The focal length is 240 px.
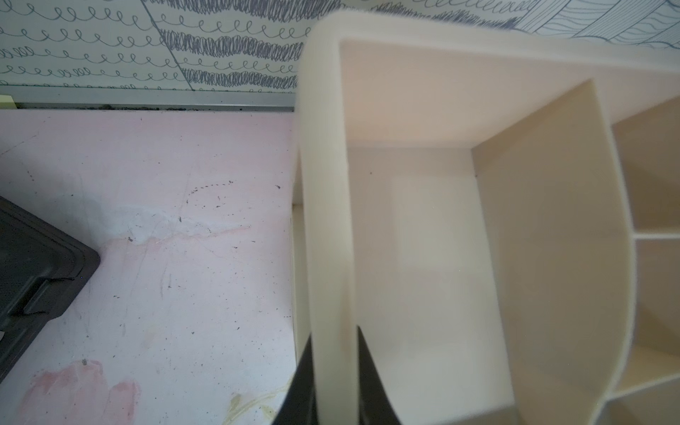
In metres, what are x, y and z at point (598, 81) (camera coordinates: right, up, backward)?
(0.108, 0.048, -0.098)

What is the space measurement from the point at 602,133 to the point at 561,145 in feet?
0.044

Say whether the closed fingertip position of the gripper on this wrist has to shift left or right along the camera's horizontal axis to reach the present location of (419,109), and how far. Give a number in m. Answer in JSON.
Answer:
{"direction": "right", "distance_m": 0.037}

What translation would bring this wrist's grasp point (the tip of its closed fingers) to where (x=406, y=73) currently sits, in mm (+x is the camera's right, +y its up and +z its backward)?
(25, 95, 11)

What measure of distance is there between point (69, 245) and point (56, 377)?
0.135m

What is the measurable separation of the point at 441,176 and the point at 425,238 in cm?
4.0

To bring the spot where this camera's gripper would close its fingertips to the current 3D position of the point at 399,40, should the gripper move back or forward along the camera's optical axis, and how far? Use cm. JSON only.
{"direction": "back", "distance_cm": 2.2}

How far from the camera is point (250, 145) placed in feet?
1.097

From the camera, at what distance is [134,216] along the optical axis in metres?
0.291

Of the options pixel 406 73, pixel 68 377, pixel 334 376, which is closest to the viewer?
pixel 334 376

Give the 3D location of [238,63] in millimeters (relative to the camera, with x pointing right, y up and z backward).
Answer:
(-125, 174, -310)

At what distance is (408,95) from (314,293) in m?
0.079

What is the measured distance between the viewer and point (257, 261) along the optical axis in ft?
1.021

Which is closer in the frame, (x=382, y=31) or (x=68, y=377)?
(x=382, y=31)

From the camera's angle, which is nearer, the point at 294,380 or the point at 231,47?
the point at 294,380

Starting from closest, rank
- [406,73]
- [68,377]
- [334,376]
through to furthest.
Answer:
[334,376]
[406,73]
[68,377]

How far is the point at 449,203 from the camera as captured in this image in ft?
0.507

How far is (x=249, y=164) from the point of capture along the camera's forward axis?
330 millimetres

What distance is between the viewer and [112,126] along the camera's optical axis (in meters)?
0.302

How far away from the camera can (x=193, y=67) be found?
305mm

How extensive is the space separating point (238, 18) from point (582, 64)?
0.286 m

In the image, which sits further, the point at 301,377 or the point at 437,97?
the point at 437,97

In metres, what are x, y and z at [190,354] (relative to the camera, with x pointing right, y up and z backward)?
(-0.170, -0.162, -0.280)

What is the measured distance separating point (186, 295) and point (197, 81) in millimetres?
267

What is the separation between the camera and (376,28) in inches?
2.83

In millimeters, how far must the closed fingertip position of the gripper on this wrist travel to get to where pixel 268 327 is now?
241

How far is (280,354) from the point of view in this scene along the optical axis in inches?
11.78
